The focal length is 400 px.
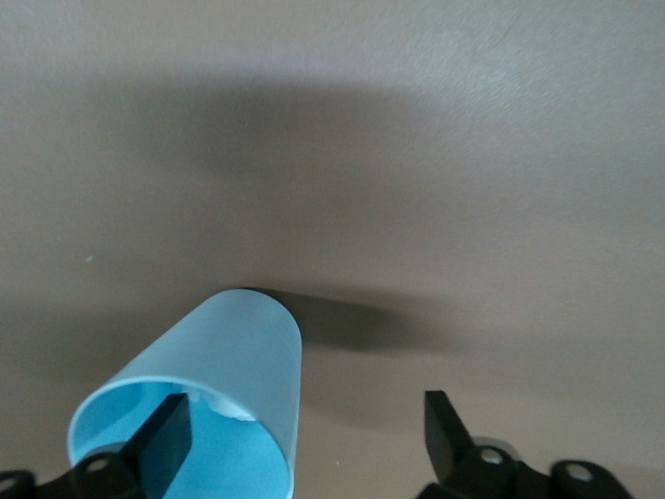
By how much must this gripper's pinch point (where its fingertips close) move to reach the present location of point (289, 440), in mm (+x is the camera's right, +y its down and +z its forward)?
(-4, 1, -35)

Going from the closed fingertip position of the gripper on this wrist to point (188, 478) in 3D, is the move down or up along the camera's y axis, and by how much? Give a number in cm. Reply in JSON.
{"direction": "down", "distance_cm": 3.4}

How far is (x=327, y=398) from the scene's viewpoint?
215 millimetres

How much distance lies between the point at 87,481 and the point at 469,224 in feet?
0.513

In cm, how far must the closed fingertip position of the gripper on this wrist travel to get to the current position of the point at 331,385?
5.0

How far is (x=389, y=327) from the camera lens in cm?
19.6

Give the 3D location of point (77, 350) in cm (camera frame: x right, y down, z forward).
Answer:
(-14.2, 5.5, 21.9)

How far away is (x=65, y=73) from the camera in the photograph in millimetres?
166

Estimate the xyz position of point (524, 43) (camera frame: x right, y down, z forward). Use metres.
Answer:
(0.070, -0.077, 0.147)

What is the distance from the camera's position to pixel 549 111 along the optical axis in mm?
155

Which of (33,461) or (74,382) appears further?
(33,461)

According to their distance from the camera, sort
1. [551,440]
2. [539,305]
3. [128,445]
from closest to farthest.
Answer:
[128,445]
[539,305]
[551,440]

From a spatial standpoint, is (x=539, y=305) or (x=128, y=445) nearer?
(x=128, y=445)

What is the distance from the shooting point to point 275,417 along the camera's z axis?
0.418ft

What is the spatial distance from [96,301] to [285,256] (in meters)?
0.105

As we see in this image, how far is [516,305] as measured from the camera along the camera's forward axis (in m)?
0.185

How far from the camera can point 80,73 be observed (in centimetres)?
16.6

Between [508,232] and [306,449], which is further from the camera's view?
[306,449]

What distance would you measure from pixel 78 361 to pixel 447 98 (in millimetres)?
232

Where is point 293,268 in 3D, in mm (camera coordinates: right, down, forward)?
(-19, 8, 189)

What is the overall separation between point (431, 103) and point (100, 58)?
0.136 metres

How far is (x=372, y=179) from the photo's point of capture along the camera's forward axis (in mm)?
171

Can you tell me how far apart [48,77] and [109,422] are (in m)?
0.143

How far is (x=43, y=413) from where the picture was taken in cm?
23.9

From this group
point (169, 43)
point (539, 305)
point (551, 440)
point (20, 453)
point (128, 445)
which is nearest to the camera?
point (128, 445)

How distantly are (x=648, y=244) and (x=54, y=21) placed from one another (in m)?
0.262

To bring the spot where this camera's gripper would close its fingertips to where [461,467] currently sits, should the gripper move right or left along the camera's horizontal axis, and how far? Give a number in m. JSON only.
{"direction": "right", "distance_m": 0.043}
